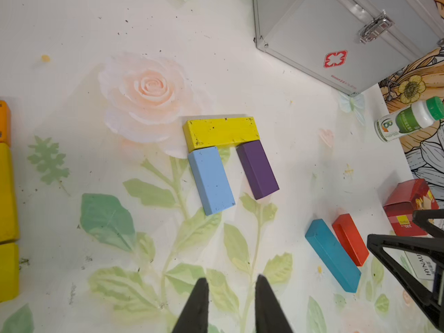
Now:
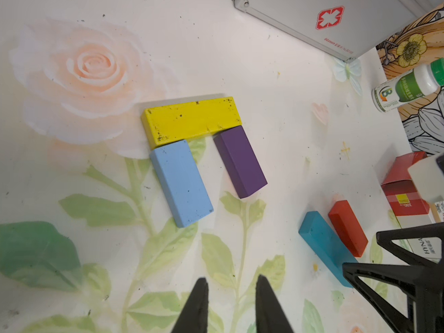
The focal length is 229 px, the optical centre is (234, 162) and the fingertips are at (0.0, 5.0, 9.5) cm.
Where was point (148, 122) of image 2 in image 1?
[189, 130]
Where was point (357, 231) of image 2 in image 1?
[358, 242]
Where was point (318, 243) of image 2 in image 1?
[322, 248]
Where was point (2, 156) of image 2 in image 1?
[89, 145]
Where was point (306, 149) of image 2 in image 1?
[313, 166]
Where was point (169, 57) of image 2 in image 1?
[205, 84]
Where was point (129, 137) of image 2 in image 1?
[173, 141]
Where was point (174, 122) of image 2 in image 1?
[208, 132]
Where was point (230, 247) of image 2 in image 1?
[246, 239]
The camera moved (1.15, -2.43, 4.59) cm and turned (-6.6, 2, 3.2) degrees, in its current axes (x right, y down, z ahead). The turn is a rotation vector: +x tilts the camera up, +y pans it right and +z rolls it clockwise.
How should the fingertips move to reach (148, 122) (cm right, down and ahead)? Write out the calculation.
Same point in image 1: (189, 130)
Lens distortion: small
Corrected for the turn = (189, 130) rotated by (6.6, -2, -3.2) degrees = (177, 105)
Parallax in x = 177 − 148 = 29 px
Pixels from centre = 177 − 234 = -57 px
Depth = (focal length × move right − pixels from centre × move ahead) / parallax = (229 × 1.15 − (-57) × 4.59) / 29 = (263.35 − (-261.63)) / 29 = 524.98 / 29 = 18.1 cm
Right of the camera ≈ -6.8 cm
Down from the camera ≈ -2.9 cm
Offset = (right, down, depth) − fingertips = (-6.8, -2.9, 18.1) − (0.0, 5.0, 9.5) = (-6.8, -7.9, 8.6) cm
Between the fingers? no
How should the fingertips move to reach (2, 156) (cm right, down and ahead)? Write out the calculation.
Same point in image 1: (89, 145)
Lens distortion: small
Corrected for the turn = (89, 145) rotated by (6.6, -2, -3.2) degrees = (74, 126)
Parallax in x = 74 − 2 = 72 px
Pixels from centre = 74 − 234 = -160 px
Depth = (focal length × move right − pixels from centre × move ahead) / parallax = (229 × 1.15 − (-160) × 4.59) / 72 = (263.35 − (-734.4)) / 72 = 997.75 / 72 = 13.9 cm
Right of the camera = (x − centre x) × depth / focal length = (2 − 234) × 13.9 / 229 = -14.1 cm
Down from the camera = (y − centre y) × depth / focal length = (156 − 162) × 13.9 / 229 = -0.4 cm
Offset = (right, down, depth) − fingertips = (-14.1, -0.4, 13.9) − (0.0, 5.0, 9.5) = (-14.1, -5.4, 4.4) cm
Between the fingers? no
